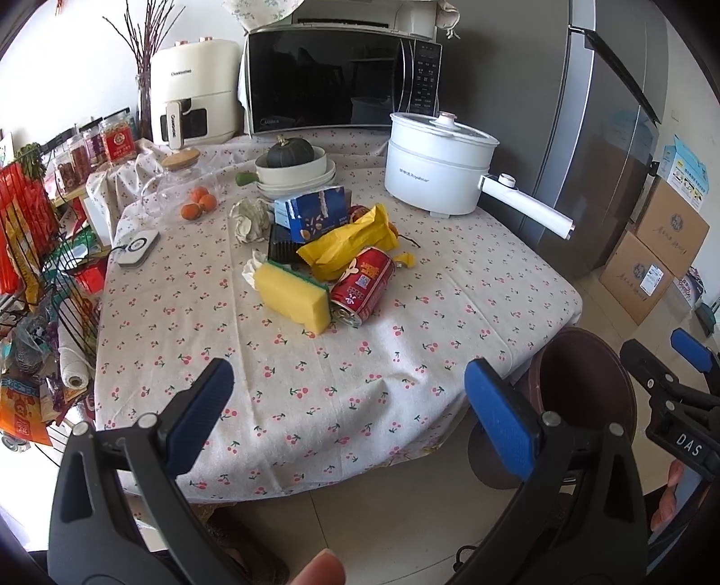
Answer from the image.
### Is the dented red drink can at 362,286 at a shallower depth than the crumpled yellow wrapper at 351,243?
Yes

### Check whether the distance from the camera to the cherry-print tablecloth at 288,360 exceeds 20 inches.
No

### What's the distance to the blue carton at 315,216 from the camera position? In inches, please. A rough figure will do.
13 inches

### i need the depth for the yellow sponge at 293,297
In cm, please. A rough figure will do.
28 centimeters

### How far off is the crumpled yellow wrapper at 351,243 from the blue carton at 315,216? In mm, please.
57 millimeters

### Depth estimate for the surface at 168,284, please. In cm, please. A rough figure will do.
35 centimeters

